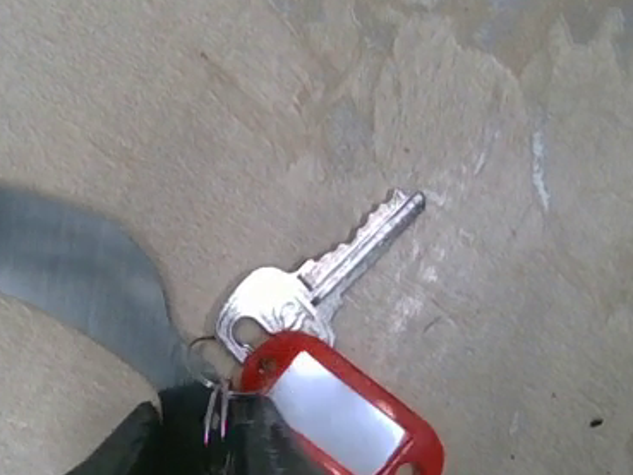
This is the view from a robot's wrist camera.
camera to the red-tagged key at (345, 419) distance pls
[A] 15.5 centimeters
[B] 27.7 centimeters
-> A
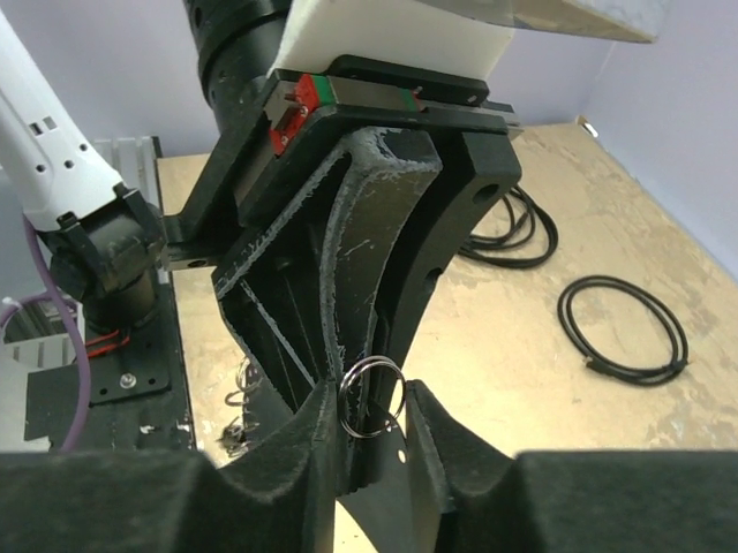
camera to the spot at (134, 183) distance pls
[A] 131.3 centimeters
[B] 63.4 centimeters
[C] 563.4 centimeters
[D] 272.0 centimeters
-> B
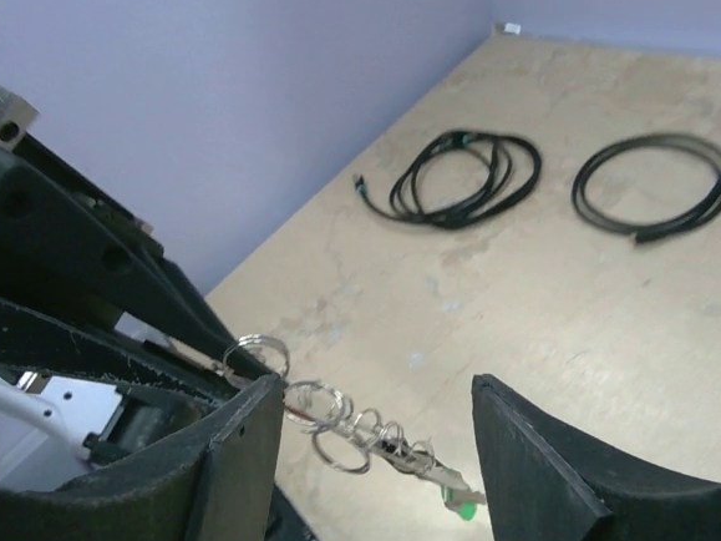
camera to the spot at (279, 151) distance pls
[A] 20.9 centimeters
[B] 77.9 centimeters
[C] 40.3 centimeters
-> B
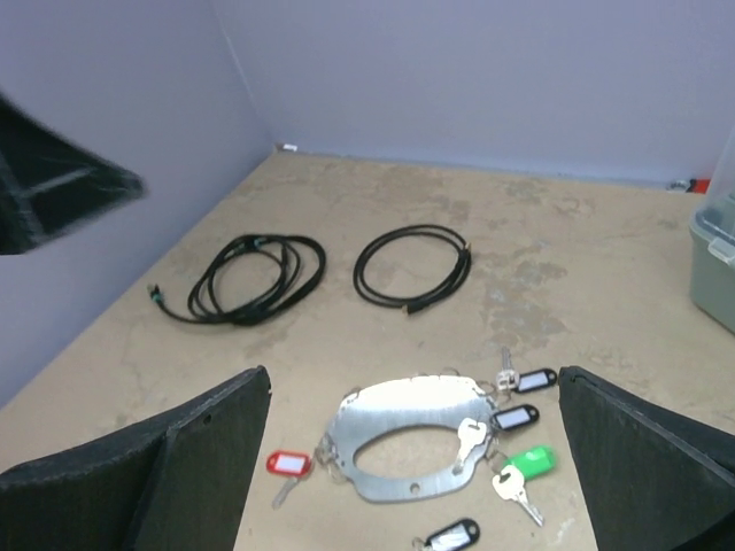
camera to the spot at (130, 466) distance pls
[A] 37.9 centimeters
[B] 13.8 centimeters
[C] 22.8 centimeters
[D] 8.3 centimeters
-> D
